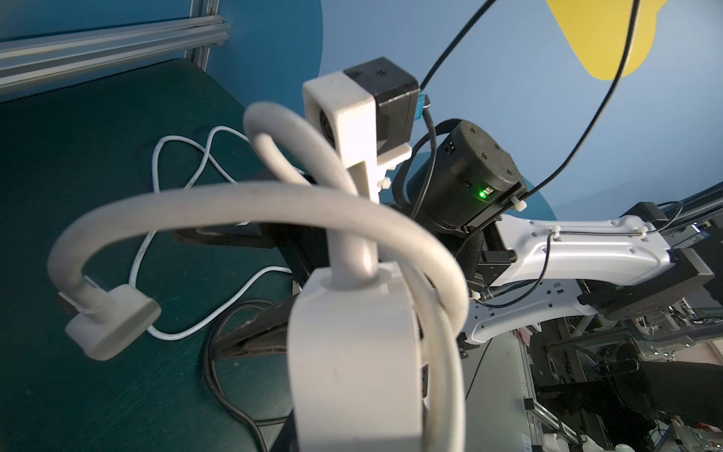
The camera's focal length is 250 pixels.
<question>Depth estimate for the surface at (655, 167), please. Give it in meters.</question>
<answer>About 0.51 m.</answer>
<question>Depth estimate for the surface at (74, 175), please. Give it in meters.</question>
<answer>About 0.33 m.</answer>
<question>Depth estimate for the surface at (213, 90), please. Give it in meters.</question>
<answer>About 0.54 m.</answer>
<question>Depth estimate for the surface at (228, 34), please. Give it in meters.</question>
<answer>About 0.54 m.</answer>
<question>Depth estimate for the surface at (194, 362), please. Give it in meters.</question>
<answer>About 0.33 m.</answer>
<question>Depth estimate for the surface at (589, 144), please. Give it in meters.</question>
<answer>About 0.51 m.</answer>
